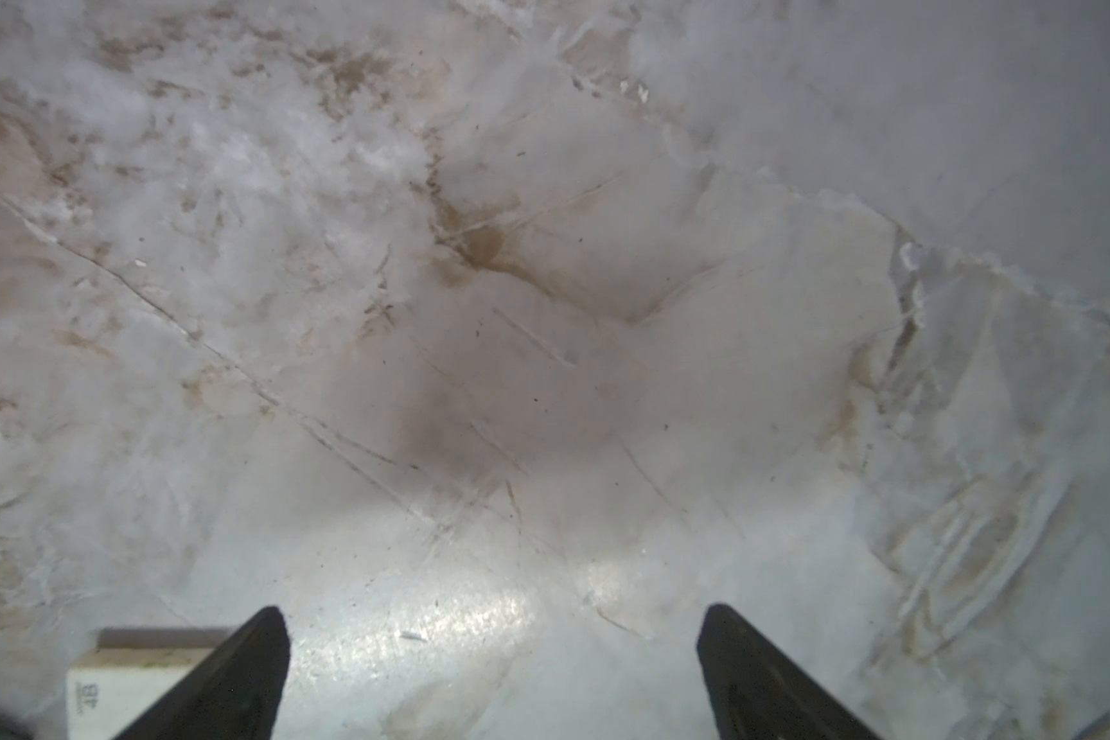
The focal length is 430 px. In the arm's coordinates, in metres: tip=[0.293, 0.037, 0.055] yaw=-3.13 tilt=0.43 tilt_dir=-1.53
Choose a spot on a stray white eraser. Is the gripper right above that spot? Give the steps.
Stray white eraser: pixel (117, 681)
Spot straight below the gripper: (501, 550)
Gap right in the image ≈ -0.114 m
Gap up in the image ≈ -0.034 m
Image right, in the arm's axes = (cos(yaw), sin(yaw)) = (cos(-3.13), sin(-3.13)) = (-1.000, -0.012)
Image up, in the arm's axes = (-sin(yaw), cos(yaw)) = (0.012, -1.000)
Move = gap right × image right + gap up × image up = -0.114 × (-1.000, -0.012) + (-0.034) × (0.012, -1.000) = (0.114, 0.035) m
New position = tip + move = (0.293, 0.037) + (0.114, 0.035) = (0.407, 0.072) m
Distance to move = √(0.114² + 0.035²) = 0.119 m
Lined up (within 0.02 m)? 0.119 ≥ 0.02, so no
